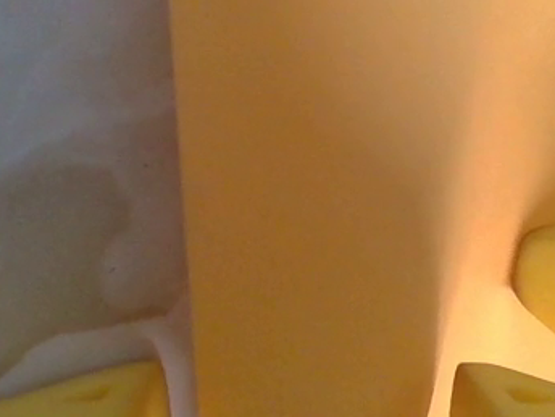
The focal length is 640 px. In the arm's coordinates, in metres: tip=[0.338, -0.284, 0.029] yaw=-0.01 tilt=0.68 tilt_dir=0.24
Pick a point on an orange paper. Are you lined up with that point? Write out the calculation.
Orange paper: pixel (396, 89)
Going straight down, the gripper lands at: (284, 372)
Offset right in the picture: about 0.021 m
Offset up in the picture: about 0.042 m
Picture right, in the arm's axes = (cos(yaw), sin(yaw)) = (cos(-0.01), sin(-0.01)) = (1.000, -0.010)
Picture up, in the arm's axes = (-sin(yaw), cos(yaw)) = (0.010, 1.000)
Move = offset right * picture right + offset up * picture up = 0.021 * (1.000, -0.010) + 0.042 * (0.010, 1.000) = (0.021, 0.042) m
Target = tip + move = (0.338, -0.284) + (0.021, 0.042) = (0.359, -0.242) m
Distance to move = sqrt(0.021^2 + 0.042^2) = 0.047 m
Lined up (within 0.02 m)? 0.047 >= 0.02, so no
